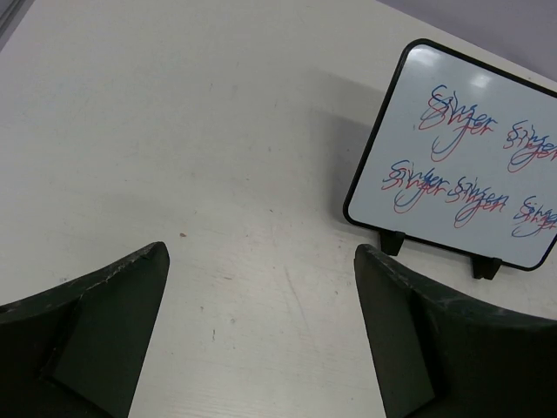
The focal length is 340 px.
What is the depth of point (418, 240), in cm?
42.1
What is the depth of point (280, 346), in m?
0.36
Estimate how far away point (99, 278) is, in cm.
10.3
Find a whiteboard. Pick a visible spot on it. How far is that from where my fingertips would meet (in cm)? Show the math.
Where the fingertips would meet: pixel (259, 250), depth ≈ 14.9 cm
Whiteboard: pixel (457, 171), depth ≈ 39.7 cm
Forward = object depth - fingertip depth = 39.7 - 14.9 = 24.8 cm
Right of the fingertips ≈ 22.2 cm
Down from the fingertips ≈ -6.4 cm
Total distance = √(forward² + right² + down²) = √(24.8² + 22.2² + (-6.4)²) = 33.9 cm
